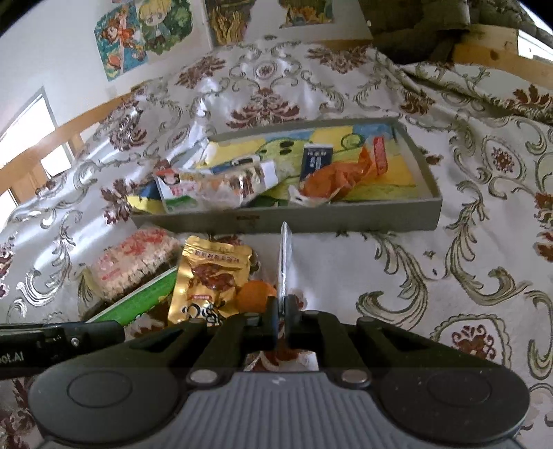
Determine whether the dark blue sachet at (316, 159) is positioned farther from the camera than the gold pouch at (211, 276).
Yes.

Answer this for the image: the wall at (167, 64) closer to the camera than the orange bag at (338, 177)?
No.

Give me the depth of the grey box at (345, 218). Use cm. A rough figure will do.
22 cm.

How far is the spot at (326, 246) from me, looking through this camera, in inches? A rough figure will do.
9 in.

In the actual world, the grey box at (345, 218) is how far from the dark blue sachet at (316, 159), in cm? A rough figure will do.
15 cm.

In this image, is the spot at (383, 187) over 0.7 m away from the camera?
No.

